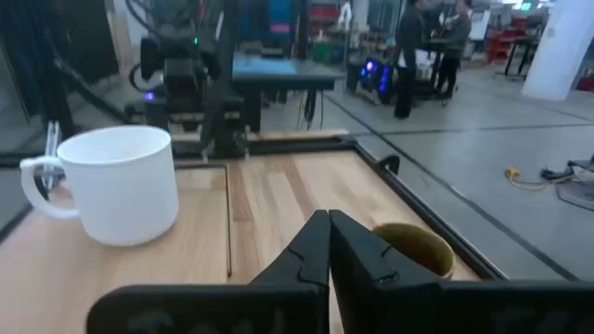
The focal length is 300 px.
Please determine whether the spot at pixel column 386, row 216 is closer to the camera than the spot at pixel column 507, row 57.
Yep.

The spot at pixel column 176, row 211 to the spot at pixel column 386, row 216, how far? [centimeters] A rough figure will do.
42

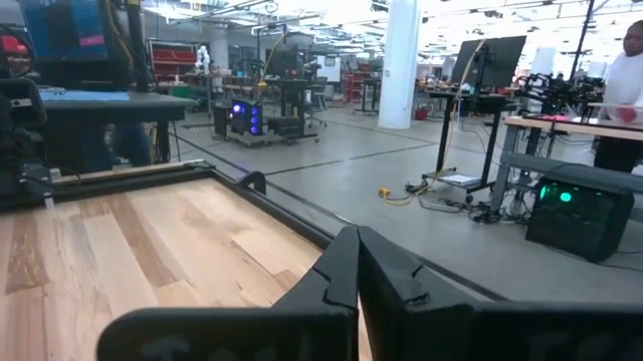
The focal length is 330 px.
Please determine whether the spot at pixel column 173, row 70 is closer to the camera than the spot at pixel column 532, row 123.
Nope.

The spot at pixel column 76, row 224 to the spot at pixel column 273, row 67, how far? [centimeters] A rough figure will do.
532

